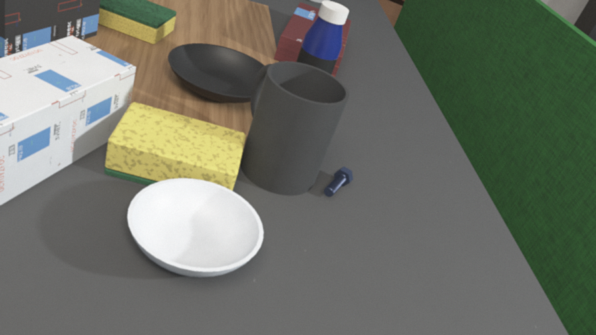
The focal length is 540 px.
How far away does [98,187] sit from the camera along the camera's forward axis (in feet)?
1.390

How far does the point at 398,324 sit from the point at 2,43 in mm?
438

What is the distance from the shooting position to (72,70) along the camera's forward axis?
0.423 metres

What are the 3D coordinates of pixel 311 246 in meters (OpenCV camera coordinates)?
(0.011, 0.065, 0.444)

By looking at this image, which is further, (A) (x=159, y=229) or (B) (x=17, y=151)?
(A) (x=159, y=229)

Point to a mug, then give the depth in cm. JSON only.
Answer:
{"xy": [291, 125], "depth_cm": 44.9}

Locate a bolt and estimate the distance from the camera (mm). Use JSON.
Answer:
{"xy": [338, 181], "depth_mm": 514}

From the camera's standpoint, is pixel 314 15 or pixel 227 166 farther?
pixel 314 15

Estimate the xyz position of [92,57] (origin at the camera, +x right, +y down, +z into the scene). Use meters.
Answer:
(-0.170, -0.091, 0.449)

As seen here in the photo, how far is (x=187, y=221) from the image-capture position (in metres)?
0.418

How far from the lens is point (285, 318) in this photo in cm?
37.5

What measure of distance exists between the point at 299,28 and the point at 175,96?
251 millimetres

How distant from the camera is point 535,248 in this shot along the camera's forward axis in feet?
2.800

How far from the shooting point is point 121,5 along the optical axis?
65.3cm

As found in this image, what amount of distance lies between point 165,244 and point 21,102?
138mm

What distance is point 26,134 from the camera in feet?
1.210

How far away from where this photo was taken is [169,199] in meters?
0.416

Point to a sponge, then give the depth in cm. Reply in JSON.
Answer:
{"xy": [172, 148], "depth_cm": 43.5}

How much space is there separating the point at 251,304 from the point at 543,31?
81.1 cm

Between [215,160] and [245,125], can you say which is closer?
[215,160]
